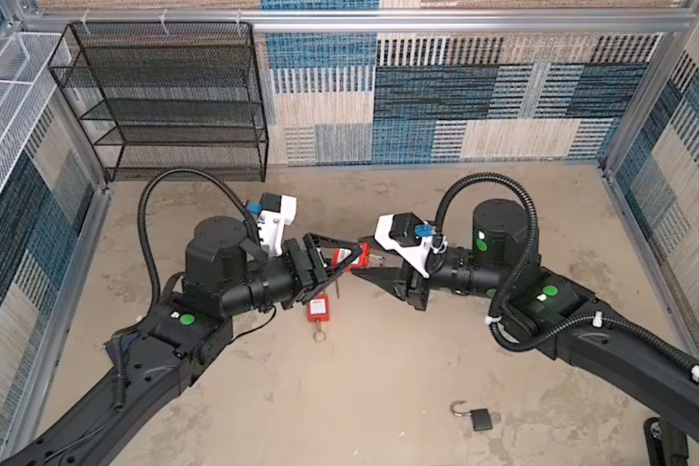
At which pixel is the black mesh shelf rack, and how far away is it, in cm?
(136, 88), 110.5 cm
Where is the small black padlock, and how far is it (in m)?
(480, 417), 0.858 m
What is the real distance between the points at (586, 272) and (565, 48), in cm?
44.9
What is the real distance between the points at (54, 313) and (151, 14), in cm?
60.5
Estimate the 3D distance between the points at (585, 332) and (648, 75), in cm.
78.0
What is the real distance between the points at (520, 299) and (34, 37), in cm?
93.1
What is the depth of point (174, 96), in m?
1.123
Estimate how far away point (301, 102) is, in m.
1.148
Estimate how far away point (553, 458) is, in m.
0.844
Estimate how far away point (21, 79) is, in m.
0.907
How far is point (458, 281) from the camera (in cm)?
64.0
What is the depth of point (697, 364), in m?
0.484
